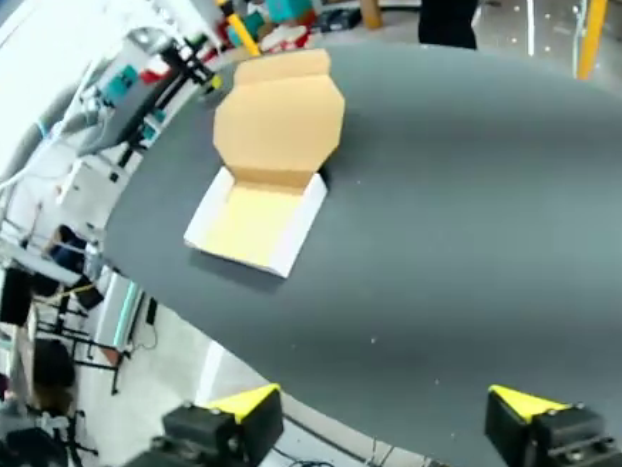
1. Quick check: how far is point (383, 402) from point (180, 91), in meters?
3.749
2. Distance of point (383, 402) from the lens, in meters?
0.282
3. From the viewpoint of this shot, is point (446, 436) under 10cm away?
No.
